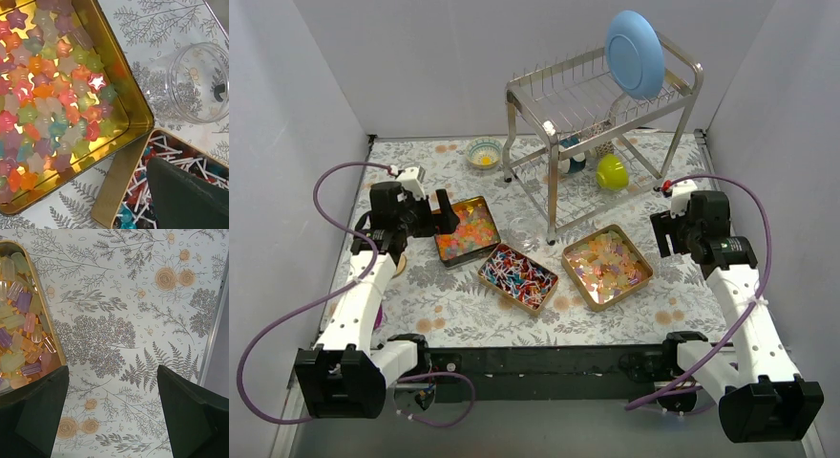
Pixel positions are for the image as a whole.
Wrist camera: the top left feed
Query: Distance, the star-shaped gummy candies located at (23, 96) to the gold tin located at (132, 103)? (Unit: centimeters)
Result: 11.2
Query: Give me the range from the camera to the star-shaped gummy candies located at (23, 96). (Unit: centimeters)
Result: 28.9
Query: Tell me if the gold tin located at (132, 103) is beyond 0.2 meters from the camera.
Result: yes
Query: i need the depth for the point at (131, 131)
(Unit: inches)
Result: 12.9
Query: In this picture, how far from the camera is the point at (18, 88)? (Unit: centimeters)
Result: 28.7
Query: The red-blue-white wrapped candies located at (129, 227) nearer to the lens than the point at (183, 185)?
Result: no
